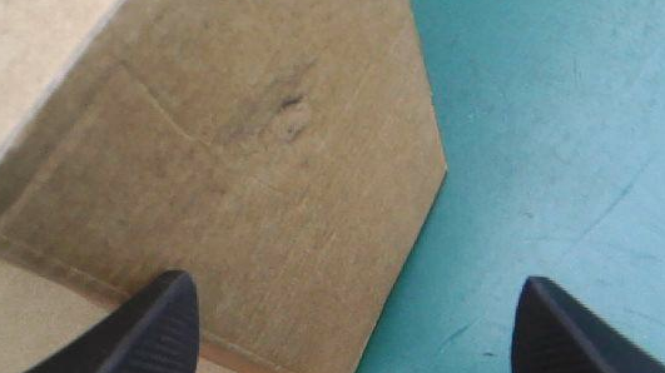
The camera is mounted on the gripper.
### The box at (189, 89), left or right of the fingertips, and how much? A rough figure will do. Spell it out.
left: three centimetres

### quick one: wrist camera frame, up or down for the fingers to point at the box at (189, 89)
up

